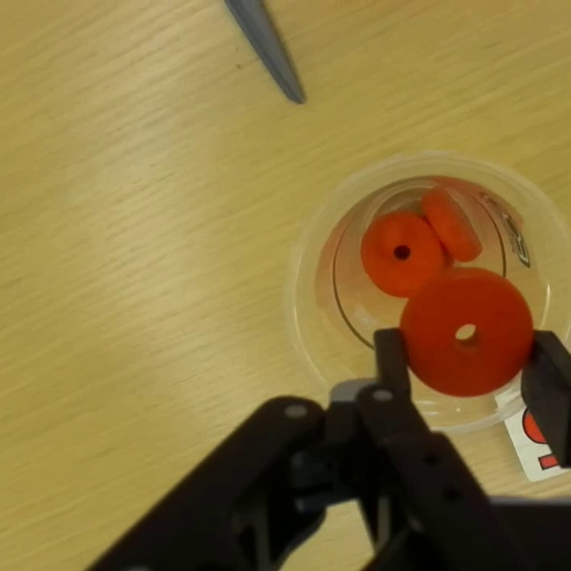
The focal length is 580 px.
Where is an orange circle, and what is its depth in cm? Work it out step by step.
Pixel: (441, 208)
Edges: (429, 192), (473, 258)
Size in pixels = √((473 − 429)² + (258 − 192)²) = 79 px
Real size ≈ 3.6 cm
Distance = focal length × real size ÷ size in pixels = 580 × 3.6 ÷ 79 = 26.4 cm
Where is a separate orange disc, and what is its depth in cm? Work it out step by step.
Pixel: (465, 316)
Edges: (430, 283), (505, 384)
Size in pixels = √((505 − 430)² + (384 − 283)²) = 126 px
Real size ≈ 3.6 cm
Distance = focal length × real size ÷ size in pixels = 580 × 3.6 ÷ 126 = 16.6 cm
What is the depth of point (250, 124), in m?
0.277
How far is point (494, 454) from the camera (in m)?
0.324
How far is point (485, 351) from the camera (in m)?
0.162
